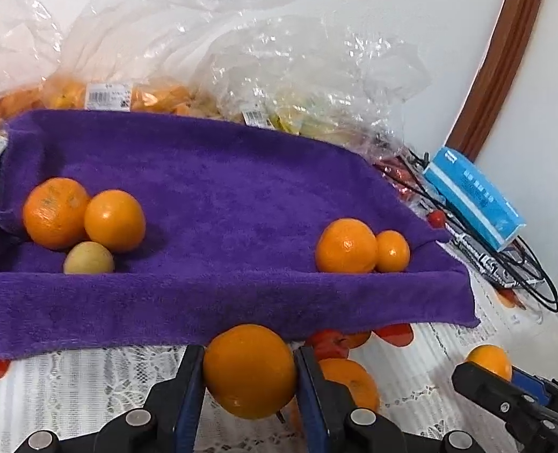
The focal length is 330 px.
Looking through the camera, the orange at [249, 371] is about 9.5 centimetres away.
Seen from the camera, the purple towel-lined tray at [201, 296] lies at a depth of 13.5 centimetres.
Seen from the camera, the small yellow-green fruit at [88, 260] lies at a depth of 13.6 centimetres.
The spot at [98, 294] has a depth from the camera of 11.5 centimetres.
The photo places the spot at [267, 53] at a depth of 30.1 centimetres.
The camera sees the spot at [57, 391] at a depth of 10.2 centimetres.
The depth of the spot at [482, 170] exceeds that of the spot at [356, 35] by 38.0 centimetres.
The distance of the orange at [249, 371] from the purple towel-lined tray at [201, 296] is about 4.9 centimetres.
